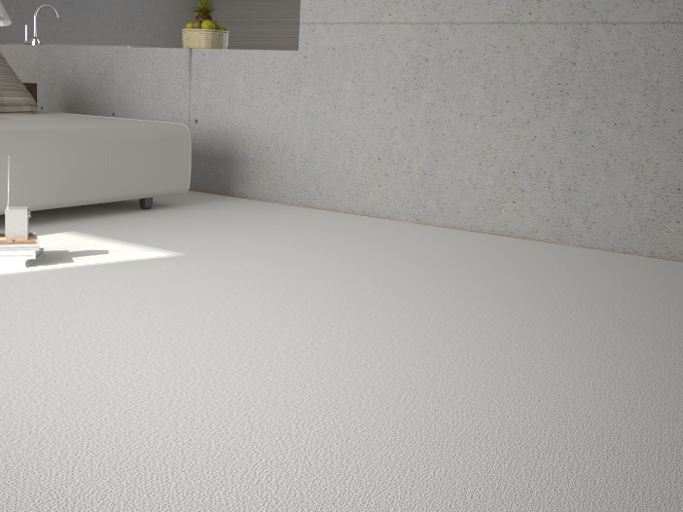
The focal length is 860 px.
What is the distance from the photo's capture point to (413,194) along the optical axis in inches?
206

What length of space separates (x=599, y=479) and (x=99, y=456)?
3.52ft

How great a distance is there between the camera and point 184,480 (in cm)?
176

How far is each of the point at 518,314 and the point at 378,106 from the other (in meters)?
2.40

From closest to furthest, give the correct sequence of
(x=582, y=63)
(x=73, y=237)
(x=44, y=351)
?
(x=44, y=351) → (x=73, y=237) → (x=582, y=63)

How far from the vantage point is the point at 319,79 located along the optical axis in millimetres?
5484

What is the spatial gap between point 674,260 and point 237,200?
2796mm

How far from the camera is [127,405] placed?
2129 millimetres

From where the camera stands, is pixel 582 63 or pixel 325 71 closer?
pixel 582 63

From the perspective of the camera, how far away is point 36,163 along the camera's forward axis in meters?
4.36

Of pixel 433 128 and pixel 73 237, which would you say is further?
pixel 433 128

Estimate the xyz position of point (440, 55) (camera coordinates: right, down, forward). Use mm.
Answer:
(576, -1169, 5013)

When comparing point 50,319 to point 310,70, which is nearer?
point 50,319

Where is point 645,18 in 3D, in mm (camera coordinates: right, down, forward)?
(1539, -1202, 4382)

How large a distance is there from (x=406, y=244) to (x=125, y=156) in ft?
5.57

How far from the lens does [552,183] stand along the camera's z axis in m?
4.76

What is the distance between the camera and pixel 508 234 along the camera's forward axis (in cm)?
494

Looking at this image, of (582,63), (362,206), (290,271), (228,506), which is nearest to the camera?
(228,506)

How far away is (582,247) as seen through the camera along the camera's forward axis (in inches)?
185

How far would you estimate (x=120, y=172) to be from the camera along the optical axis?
4858mm

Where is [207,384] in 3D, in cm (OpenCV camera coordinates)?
(-36, 34, 231)

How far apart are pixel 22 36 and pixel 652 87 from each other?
6.67 m

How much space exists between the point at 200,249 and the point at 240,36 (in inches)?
290
